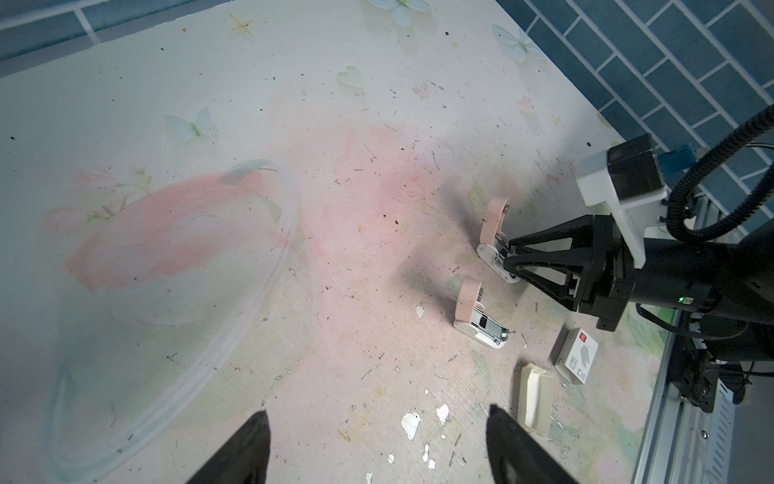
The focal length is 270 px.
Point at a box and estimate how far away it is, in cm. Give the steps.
Location: (579, 350)
Endpoints: (567, 379), (587, 332)
Apparent size = √((587 − 567)² + (379 − 332)²) = 51 px
True size ≈ 6.0 cm
Depth = focal length × true size / apparent size = 270 × 6.0 / 51 = 31.8 cm
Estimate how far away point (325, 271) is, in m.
0.271
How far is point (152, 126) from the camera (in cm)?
26.1
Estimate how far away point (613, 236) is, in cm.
24.9
